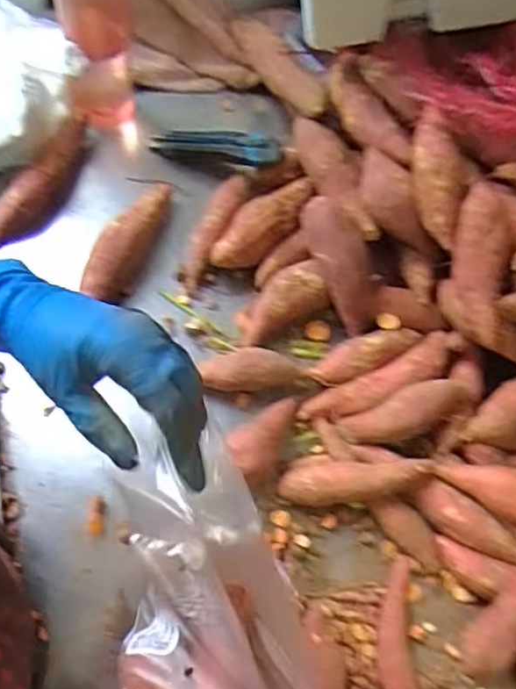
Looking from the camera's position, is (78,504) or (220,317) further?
(220,317)

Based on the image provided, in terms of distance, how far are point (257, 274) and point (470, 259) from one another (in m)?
0.20

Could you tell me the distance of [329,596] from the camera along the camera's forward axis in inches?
20.52

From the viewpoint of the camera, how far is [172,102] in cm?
77.2

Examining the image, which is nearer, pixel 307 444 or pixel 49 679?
pixel 49 679

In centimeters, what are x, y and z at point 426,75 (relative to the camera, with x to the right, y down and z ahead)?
(15.2, -24.2, 59.5)

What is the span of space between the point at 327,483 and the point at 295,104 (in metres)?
0.42

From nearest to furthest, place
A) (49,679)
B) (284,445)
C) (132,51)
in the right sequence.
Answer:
(49,679) < (284,445) < (132,51)

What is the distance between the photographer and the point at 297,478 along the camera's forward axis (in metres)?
0.54

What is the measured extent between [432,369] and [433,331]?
0.192ft

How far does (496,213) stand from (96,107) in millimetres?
443

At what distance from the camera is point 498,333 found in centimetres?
56.1

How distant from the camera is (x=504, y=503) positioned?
51.9 centimetres

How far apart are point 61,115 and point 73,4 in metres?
0.10

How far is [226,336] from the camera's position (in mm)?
625

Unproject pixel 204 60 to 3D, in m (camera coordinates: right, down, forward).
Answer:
(-0.065, -0.332, 0.762)

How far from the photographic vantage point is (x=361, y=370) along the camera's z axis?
600mm

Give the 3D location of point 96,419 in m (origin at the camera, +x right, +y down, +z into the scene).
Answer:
(-0.088, 0.042, 0.330)

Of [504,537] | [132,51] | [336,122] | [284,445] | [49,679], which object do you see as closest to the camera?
[49,679]

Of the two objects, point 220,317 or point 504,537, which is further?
point 220,317

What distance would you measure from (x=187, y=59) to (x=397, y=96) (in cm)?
28.2

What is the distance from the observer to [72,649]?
0.48 m

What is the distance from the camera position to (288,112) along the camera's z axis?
711mm
